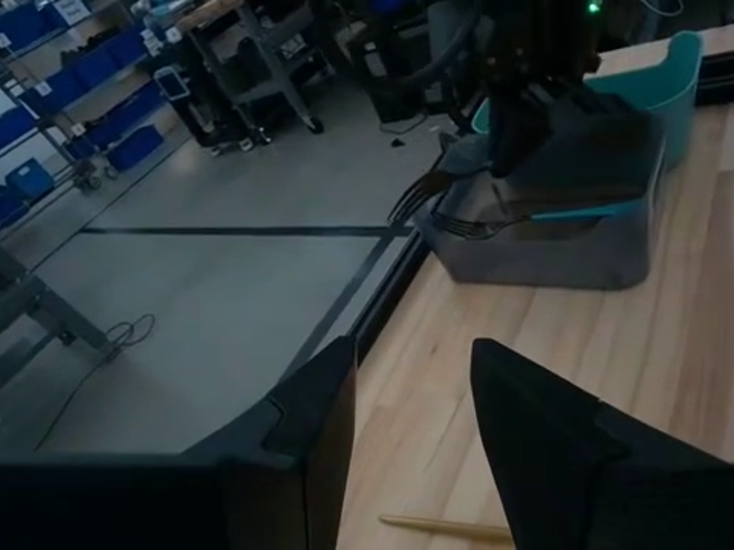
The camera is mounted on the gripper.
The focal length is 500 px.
Taking 2 feet as the threshold, is the gold utensil located at 444,527 beyond it from the camera? Write 1 for yes and 0 for no.
0

closer to camera: the point at 248,210 or the point at 150,188?
point at 248,210

Compute the depth of the point at 727,43 in camera coordinates. [feet] Just the number.
2

How far is the point at 123,271 from where the picture was taken? [feet] Just the number.
11

